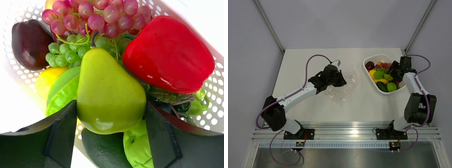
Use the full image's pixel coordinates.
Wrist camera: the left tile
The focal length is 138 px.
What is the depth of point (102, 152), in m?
0.189
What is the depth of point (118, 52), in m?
0.179
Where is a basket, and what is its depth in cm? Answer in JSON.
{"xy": [214, 119], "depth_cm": 16.4}
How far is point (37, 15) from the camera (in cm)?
25.8
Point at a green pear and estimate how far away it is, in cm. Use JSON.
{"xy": [109, 88], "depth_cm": 13.0}
